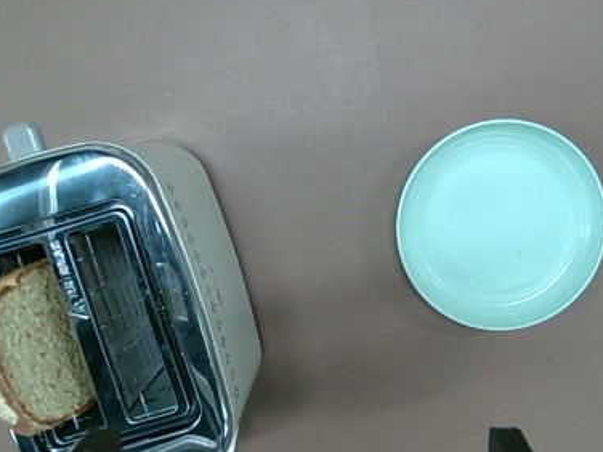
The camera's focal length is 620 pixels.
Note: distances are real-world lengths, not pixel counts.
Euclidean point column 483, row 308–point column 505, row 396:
4 inches
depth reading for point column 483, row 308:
23 inches
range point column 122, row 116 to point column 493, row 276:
15 inches
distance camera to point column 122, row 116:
23 inches
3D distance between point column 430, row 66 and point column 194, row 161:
9 inches
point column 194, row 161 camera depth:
22 inches
